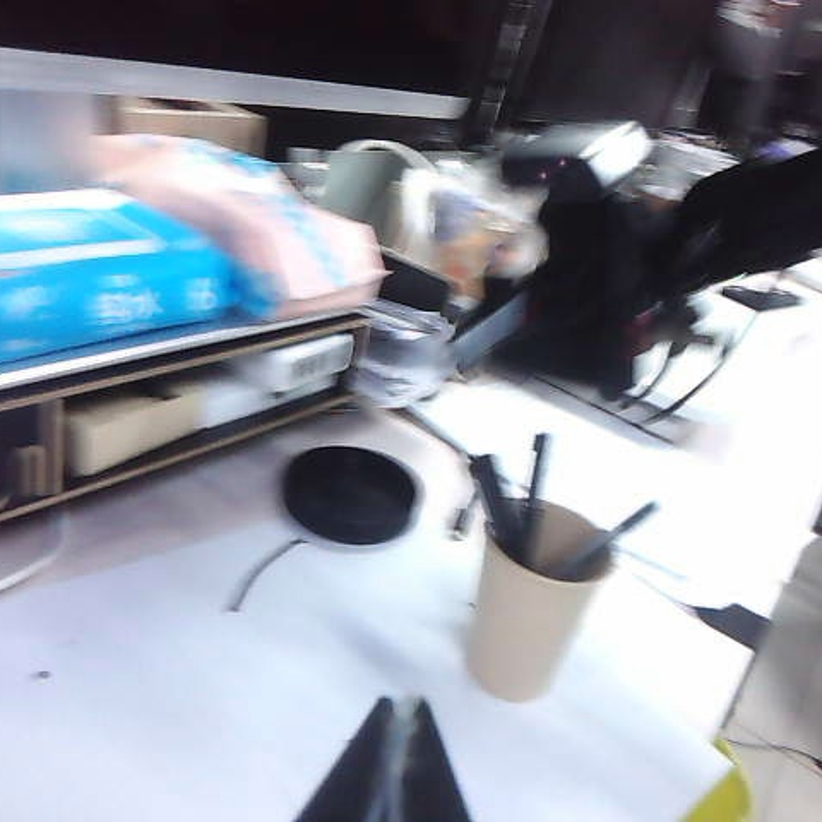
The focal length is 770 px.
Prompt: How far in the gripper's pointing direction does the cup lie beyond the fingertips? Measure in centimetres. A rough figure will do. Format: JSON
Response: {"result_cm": 23}

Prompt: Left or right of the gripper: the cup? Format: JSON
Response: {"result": "right"}

